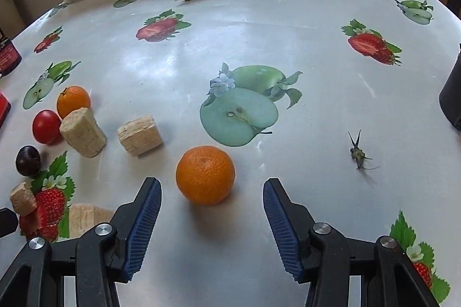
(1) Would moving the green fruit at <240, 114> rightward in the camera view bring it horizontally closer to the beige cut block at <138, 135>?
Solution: no
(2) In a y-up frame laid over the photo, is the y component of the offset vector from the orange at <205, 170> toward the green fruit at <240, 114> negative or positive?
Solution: positive
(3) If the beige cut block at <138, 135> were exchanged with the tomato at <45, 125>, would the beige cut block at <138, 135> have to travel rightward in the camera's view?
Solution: no
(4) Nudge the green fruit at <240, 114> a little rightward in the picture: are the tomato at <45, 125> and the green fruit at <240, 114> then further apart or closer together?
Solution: further apart
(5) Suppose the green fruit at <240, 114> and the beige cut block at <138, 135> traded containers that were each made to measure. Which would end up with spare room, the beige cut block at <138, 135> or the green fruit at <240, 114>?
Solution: the beige cut block
